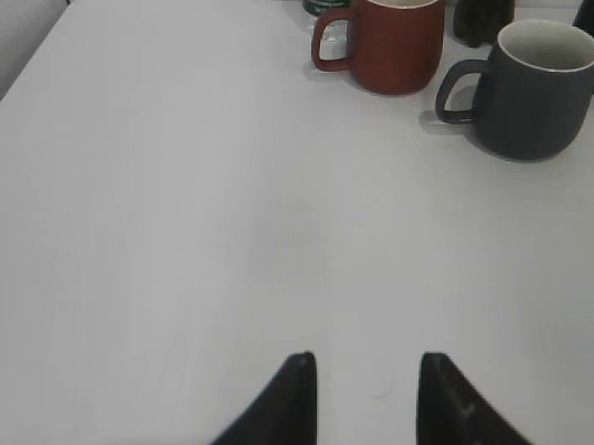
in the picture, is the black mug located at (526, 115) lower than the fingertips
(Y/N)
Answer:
N
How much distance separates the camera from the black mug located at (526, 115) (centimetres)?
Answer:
42.0 cm
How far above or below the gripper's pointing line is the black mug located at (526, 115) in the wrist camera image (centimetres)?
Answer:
1.6 cm up
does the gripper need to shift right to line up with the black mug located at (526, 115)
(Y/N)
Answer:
Y
